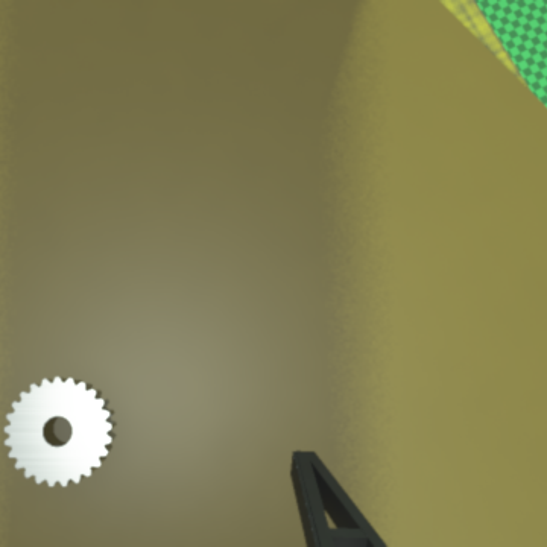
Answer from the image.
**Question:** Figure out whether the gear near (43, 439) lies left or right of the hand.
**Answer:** Left.

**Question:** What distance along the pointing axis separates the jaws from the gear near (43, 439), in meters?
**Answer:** 0.016 meters.

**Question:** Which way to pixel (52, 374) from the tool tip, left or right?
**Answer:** Left.

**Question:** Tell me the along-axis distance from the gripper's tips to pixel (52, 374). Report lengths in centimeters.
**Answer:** 3.9 centimeters.

